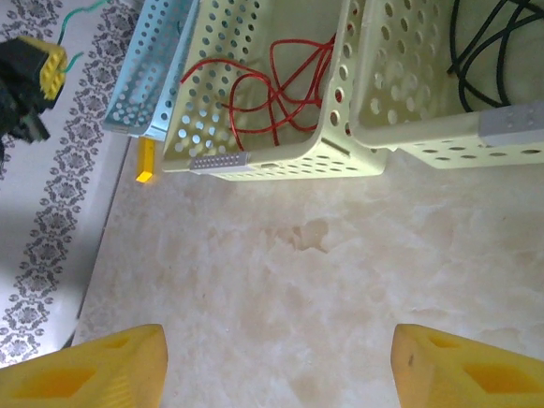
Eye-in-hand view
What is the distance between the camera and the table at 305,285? I'd say 0.293 metres.
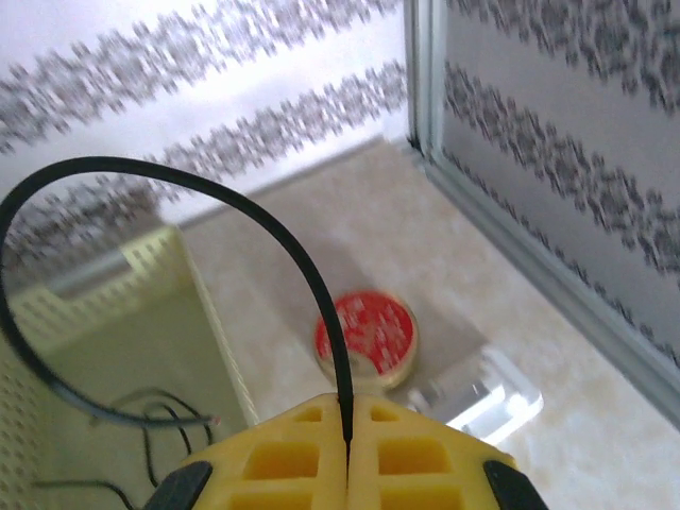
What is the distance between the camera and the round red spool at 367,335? I'd say 0.380 metres.
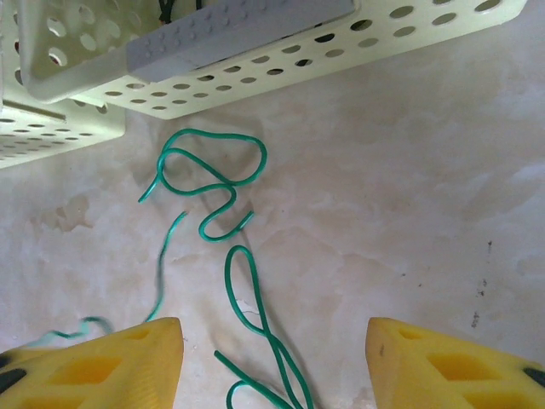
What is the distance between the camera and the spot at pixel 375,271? I'd say 0.159 metres.
